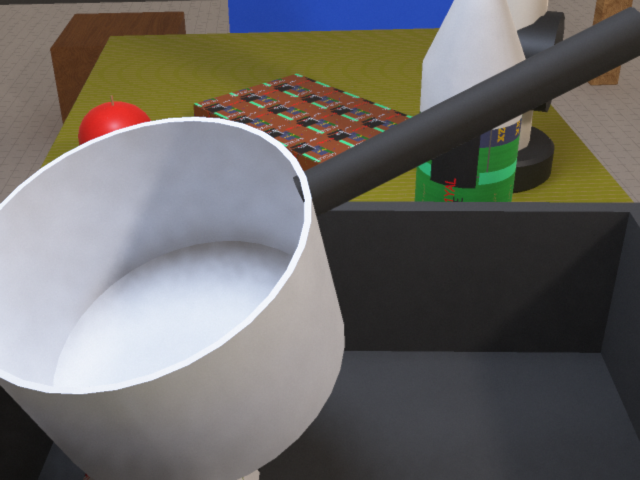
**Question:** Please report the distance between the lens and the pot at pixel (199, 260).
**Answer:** roughly 49.3 cm

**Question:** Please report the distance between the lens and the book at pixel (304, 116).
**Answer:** roughly 96.4 cm

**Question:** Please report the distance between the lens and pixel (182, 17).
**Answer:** roughly 323.2 cm

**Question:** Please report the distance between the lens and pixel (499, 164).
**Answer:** roughly 60.9 cm

